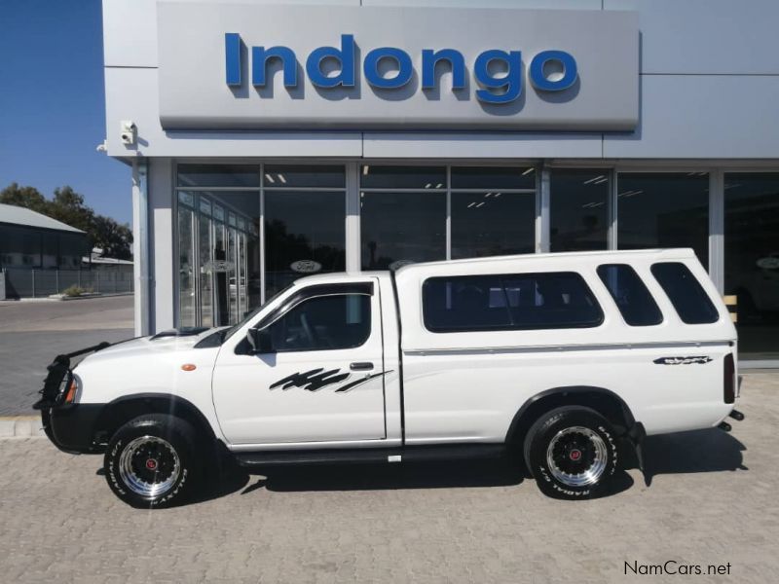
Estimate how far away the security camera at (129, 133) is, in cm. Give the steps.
Edges: (128, 120), (128, 146)
Actual span ≈ 39.6 cm
Apparent span = 146 − 120 = 26 px
Focal length ≈ 580 px
Depth = focal length × actual span / apparent span = 580 × 39.6 / 26 = 883.4 cm
